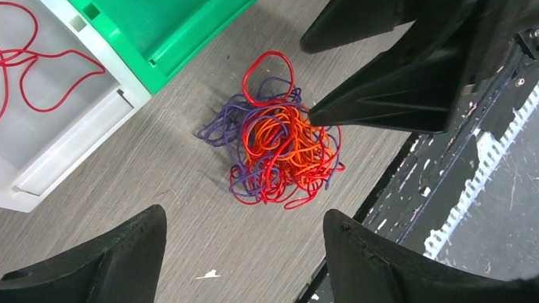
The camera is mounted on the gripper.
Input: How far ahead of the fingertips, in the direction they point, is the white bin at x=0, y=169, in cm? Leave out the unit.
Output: 6.5
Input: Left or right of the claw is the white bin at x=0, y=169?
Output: left
